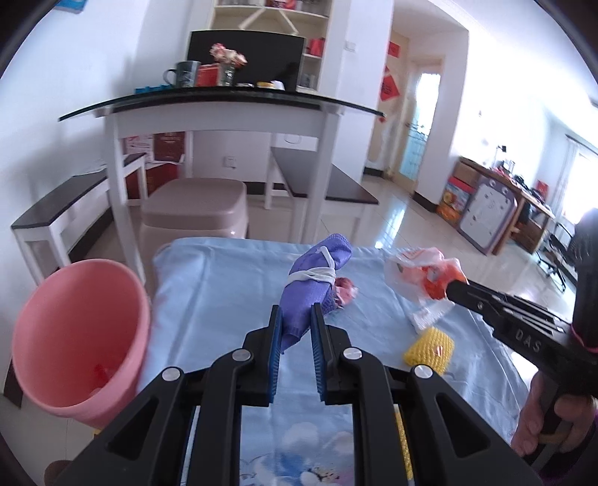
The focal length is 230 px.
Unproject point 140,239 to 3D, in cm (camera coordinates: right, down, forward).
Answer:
(-41.5, -3.9, 50.9)

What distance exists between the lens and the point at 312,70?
4.554 ft

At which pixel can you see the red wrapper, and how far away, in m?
(346, 292), 0.289 m

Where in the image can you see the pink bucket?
(80, 337)

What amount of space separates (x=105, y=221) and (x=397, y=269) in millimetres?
1699

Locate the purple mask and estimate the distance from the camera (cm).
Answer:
[314,288], 14.4 cm

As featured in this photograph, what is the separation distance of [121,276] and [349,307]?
0.313 meters

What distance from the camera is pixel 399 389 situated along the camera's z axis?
66 millimetres

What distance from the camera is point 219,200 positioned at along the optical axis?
0.559m

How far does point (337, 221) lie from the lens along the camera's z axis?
1.667 meters

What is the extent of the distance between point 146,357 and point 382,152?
3.571 meters

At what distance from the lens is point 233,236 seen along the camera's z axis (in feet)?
1.819

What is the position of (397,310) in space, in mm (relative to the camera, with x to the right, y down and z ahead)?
(150, 85, 315)

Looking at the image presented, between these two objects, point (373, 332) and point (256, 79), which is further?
point (256, 79)

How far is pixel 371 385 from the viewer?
63 mm

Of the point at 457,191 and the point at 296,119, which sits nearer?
the point at 296,119

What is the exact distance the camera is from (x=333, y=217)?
5.640ft

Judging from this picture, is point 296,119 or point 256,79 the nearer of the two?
point 296,119

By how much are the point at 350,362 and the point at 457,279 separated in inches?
5.95

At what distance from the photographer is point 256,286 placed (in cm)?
31.3

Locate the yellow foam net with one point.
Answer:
(430, 346)
